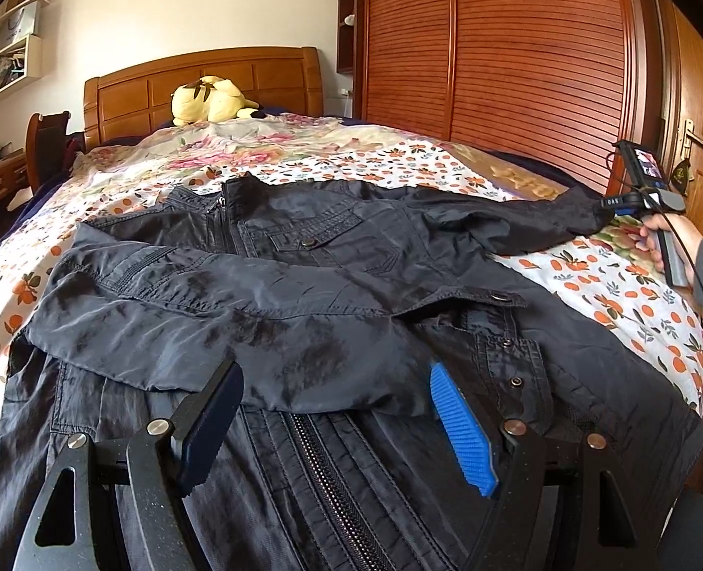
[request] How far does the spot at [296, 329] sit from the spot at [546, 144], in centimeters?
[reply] 90.2
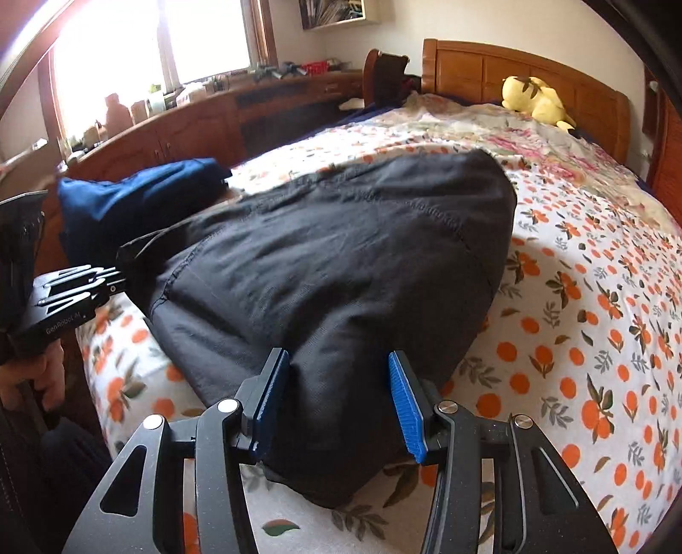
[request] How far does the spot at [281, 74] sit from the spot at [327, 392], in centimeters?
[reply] 170.3
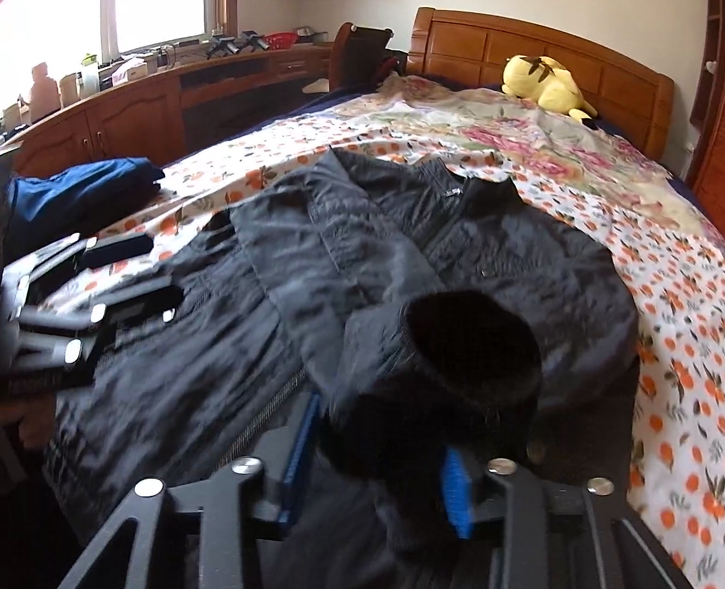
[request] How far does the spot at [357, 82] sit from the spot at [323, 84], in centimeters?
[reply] 32.5
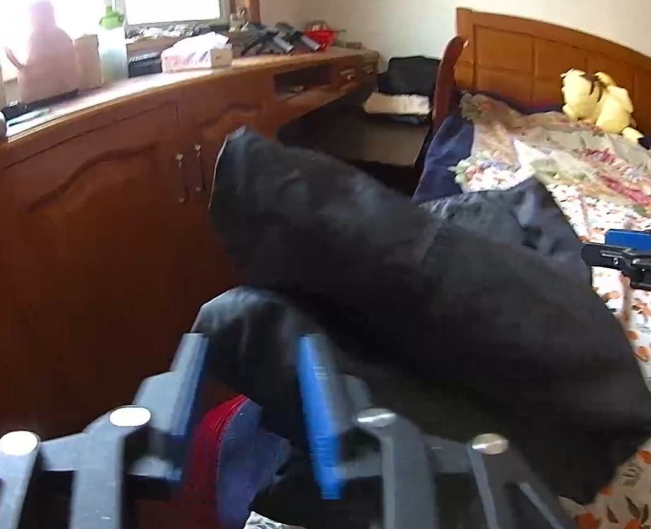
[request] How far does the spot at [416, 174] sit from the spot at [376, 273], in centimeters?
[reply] 101.3
